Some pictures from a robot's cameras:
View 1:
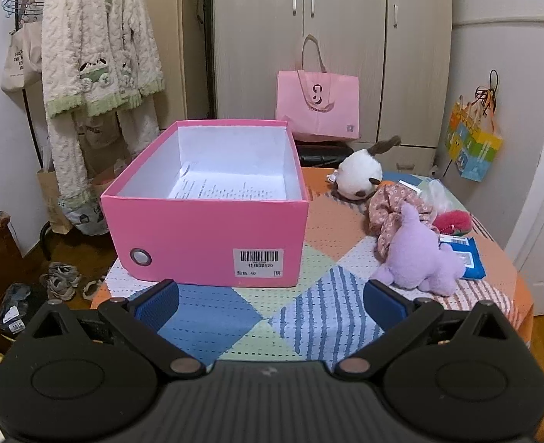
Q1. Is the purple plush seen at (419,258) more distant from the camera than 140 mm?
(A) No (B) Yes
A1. B

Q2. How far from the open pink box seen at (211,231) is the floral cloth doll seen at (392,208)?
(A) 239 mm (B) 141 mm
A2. A

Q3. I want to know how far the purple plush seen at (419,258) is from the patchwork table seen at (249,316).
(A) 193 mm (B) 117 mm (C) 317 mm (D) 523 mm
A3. A

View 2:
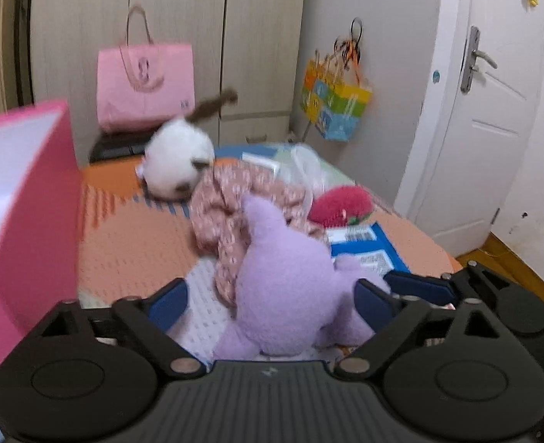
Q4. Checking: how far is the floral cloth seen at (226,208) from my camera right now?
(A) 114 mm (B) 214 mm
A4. B

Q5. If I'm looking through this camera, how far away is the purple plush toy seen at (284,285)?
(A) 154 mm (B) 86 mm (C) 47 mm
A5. A

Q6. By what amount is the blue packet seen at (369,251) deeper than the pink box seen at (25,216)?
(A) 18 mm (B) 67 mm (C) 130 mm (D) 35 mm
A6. C

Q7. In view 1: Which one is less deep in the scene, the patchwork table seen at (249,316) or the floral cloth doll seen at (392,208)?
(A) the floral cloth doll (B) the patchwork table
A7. B

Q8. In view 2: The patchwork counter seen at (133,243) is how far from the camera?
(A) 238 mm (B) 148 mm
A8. A

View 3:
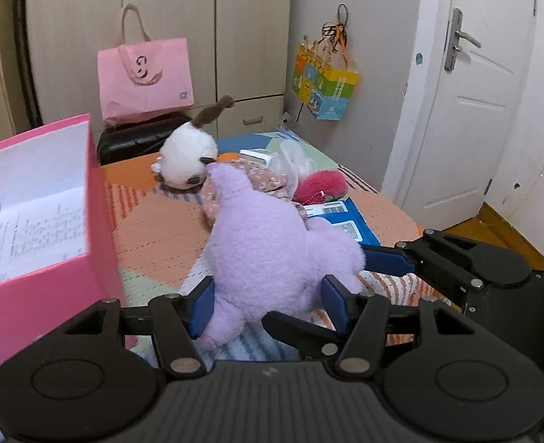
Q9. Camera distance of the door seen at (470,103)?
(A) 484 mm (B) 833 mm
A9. B

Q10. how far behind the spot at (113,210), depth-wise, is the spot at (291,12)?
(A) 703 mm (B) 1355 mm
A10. A

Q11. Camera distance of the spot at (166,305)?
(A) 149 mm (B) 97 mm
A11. B

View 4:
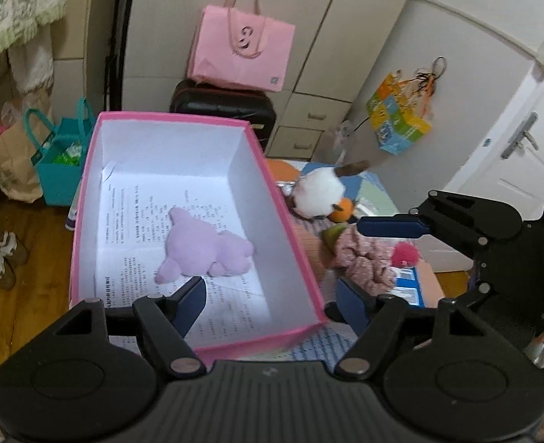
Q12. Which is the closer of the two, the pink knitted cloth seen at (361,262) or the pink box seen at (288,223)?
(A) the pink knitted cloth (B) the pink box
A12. B

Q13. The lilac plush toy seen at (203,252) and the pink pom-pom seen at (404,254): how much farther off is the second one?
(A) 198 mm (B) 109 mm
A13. B

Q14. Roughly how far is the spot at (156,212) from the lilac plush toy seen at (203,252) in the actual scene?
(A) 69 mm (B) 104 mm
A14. B

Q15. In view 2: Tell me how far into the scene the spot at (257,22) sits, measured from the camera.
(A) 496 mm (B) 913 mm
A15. B

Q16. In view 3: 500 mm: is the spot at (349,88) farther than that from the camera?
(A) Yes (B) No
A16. A

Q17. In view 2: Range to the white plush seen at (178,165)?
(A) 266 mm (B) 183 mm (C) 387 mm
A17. A

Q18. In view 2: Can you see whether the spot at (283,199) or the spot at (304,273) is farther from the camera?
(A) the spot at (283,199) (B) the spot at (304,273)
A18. A

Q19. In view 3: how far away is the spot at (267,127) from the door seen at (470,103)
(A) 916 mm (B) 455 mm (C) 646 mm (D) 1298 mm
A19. A

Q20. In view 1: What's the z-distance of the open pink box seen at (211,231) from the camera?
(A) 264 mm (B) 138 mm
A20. A

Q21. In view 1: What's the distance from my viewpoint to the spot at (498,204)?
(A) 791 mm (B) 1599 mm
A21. A

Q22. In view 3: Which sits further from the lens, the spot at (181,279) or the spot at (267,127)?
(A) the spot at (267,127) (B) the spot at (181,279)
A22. A

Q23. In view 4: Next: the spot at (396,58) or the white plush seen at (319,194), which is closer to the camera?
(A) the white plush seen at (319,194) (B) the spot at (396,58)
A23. A

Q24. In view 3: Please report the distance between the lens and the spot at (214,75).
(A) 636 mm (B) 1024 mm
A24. B

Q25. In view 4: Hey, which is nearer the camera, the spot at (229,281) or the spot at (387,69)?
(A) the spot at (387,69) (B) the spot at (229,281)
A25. B

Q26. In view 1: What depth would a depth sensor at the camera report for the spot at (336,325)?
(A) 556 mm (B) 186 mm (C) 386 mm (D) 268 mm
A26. D

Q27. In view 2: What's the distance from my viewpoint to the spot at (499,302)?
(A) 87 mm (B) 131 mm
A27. B

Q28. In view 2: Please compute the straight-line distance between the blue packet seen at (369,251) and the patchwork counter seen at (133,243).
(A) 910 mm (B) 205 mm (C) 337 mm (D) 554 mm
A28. B

